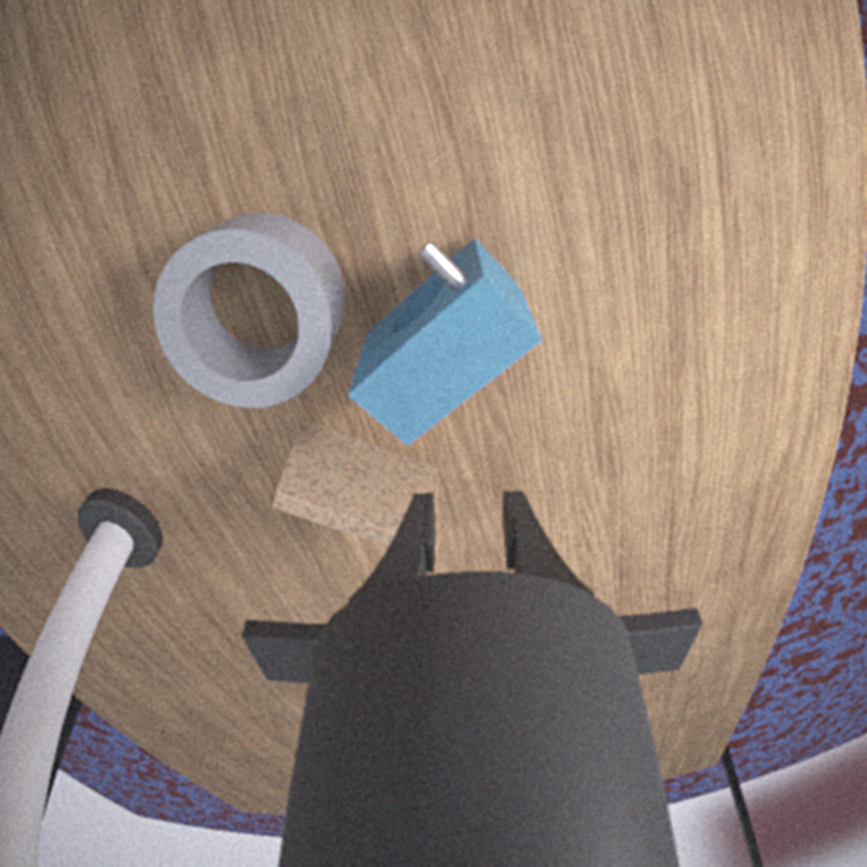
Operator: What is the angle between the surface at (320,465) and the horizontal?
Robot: 90°.
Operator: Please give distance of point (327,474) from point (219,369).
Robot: 0.10 metres.
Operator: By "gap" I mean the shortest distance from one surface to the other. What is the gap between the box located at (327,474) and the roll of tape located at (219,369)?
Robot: 0.04 metres.
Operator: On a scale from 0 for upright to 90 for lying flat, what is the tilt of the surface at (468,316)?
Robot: 90°.
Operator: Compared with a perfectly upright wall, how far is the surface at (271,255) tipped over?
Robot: 90°.
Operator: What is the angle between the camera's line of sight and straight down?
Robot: 34°.
